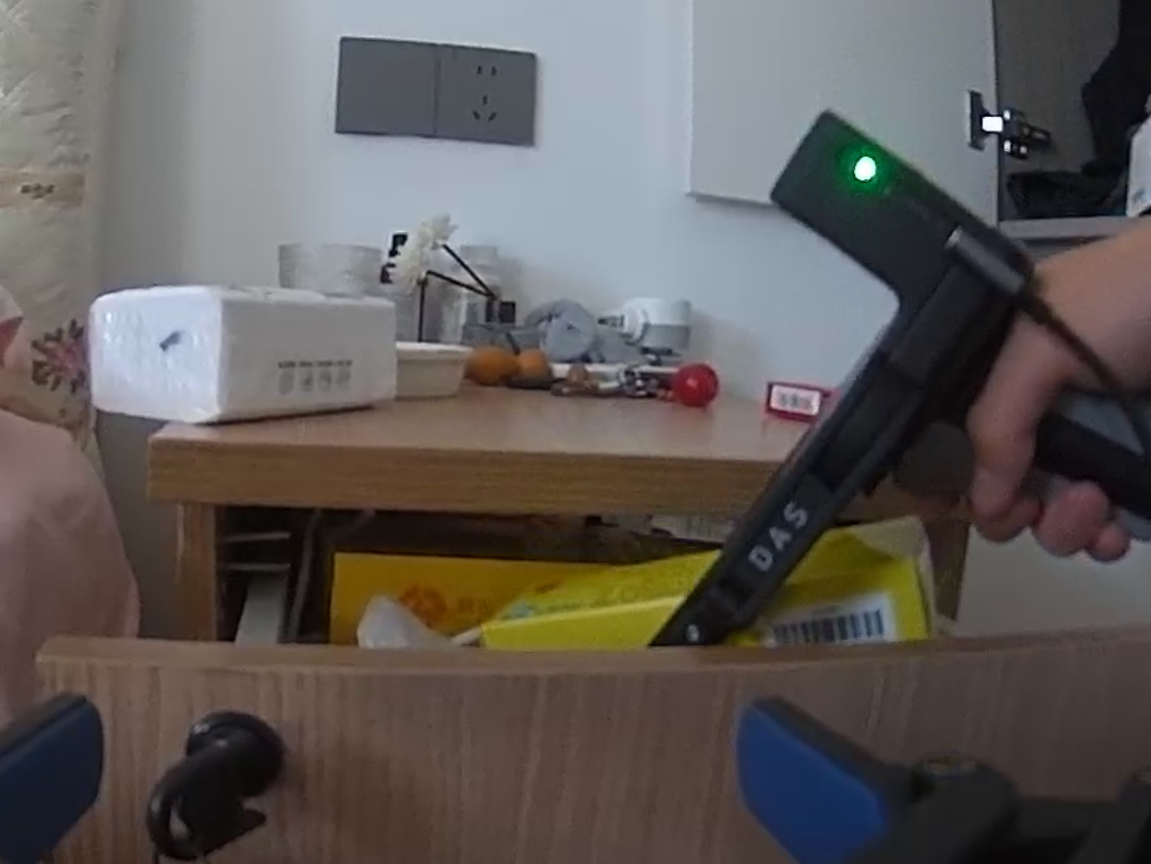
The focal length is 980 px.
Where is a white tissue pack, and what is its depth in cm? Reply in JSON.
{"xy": [199, 356], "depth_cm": 40.8}
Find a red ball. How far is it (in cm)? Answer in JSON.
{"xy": [692, 386], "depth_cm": 63.2}
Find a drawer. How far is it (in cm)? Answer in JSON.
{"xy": [464, 811], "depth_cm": 23.0}
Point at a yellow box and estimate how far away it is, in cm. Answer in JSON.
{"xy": [862, 584], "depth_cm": 28.3}
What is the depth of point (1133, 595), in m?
0.655
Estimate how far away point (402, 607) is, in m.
0.405
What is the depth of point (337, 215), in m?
0.802
